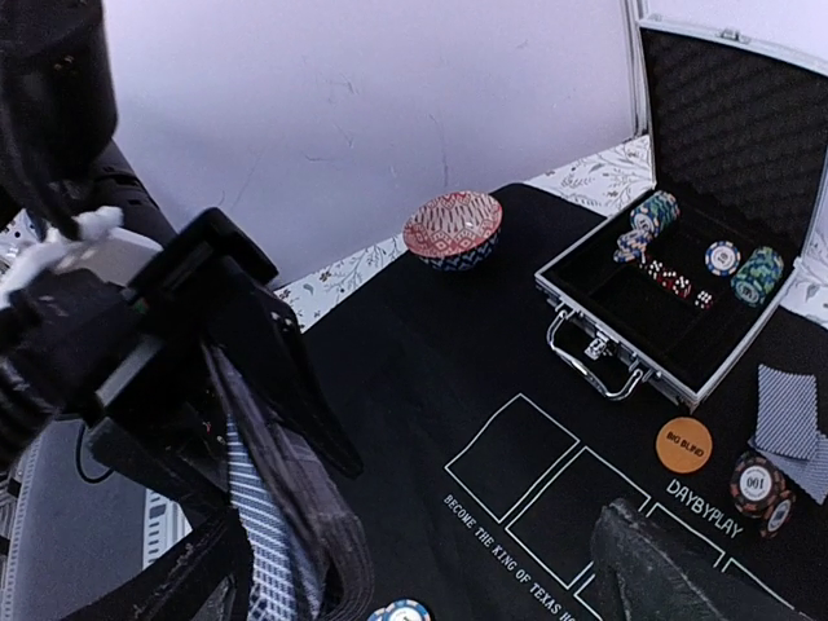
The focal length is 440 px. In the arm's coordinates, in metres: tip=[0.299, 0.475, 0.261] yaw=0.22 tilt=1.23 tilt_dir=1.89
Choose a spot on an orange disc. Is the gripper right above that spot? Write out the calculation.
Orange disc: pixel (682, 443)
Going straight down, the gripper lands at: (526, 608)
Offset right in the image ≈ 0.145 m
Offset up in the image ≈ 0.102 m
Image right, in the arm's axes = (cos(yaw), sin(yaw)) = (cos(0.22), sin(0.22)) = (0.976, 0.218)
Image up, in the arm's axes = (-sin(yaw), cos(yaw)) = (-0.218, 0.976)
Move = offset right × image right + offset up × image up = 0.145 × (0.976, 0.218) + 0.102 × (-0.218, 0.976) = (0.119, 0.131) m
New position = tip + move = (0.299, 0.475) + (0.119, 0.131) = (0.418, 0.606) m
Distance to move = √(0.119² + 0.131²) = 0.177 m
Lined up (within 0.02 m)? 0.177 ≥ 0.02, so no
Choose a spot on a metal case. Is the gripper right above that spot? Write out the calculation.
Metal case: pixel (611, 342)
Going straight down, the gripper lands at: (526, 608)
Offset right in the image ≈ 0.108 m
Offset up in the image ≈ 0.200 m
Image right, in the arm's axes = (cos(yaw), sin(yaw)) = (cos(0.22), sin(0.22)) = (0.976, 0.218)
Image up, in the arm's axes = (-sin(yaw), cos(yaw)) = (-0.218, 0.976)
Move = offset right × image right + offset up × image up = 0.108 × (0.976, 0.218) + 0.200 × (-0.218, 0.976) = (0.062, 0.219) m
New position = tip + move = (0.299, 0.475) + (0.062, 0.219) = (0.361, 0.694) m
Distance to move = √(0.062² + 0.219²) = 0.228 m
Lined up (within 0.02 m)? 0.228 ≥ 0.02, so no
